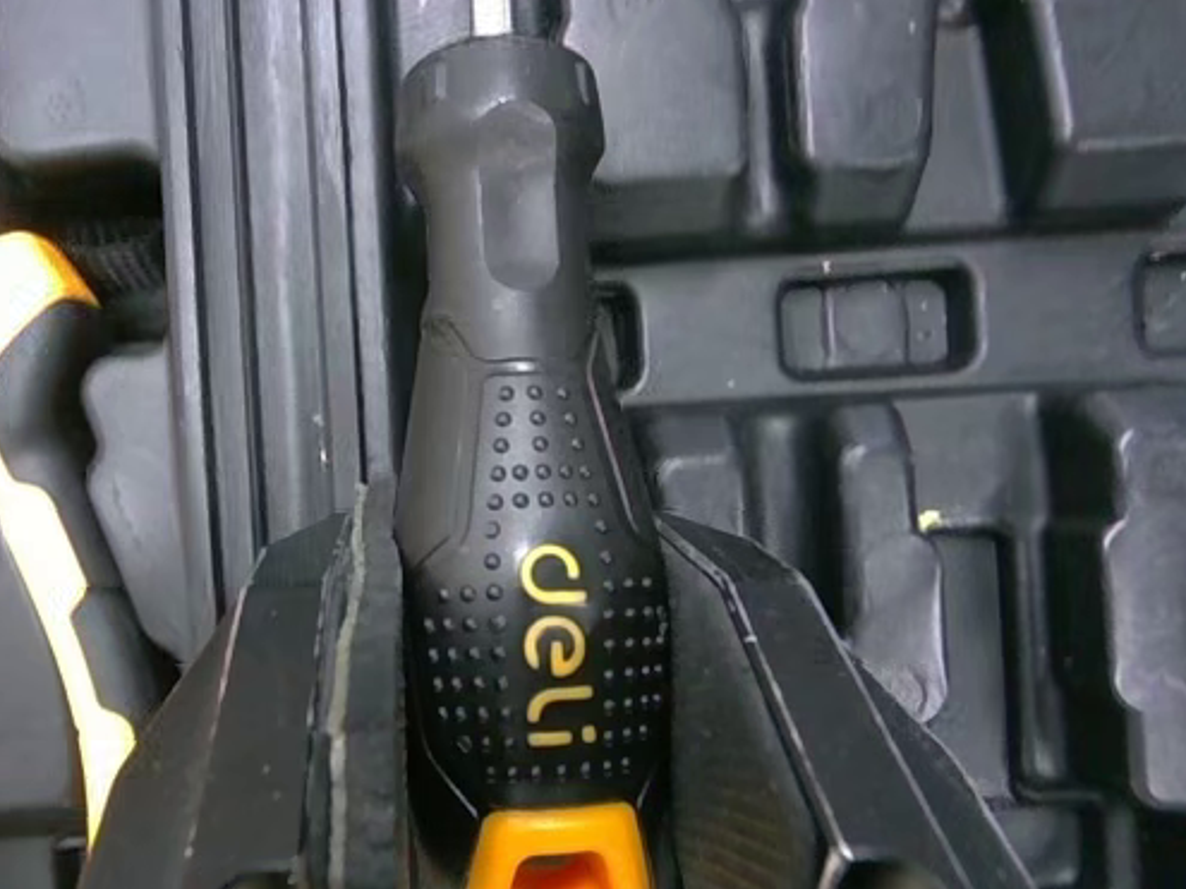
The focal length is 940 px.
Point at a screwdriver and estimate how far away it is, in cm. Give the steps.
Position in the image: (525, 525)
Edge pixels: (406, 450), (631, 440)
Size in pixels = √((631 − 406)² + (450 − 440)²) = 225 px
True size ≈ 2.0 cm
Depth = focal length × true size ÷ size in pixels = 940 × 2.0 ÷ 225 = 8.4 cm
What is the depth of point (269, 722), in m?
0.061
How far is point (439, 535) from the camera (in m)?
0.078
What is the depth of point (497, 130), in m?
0.086
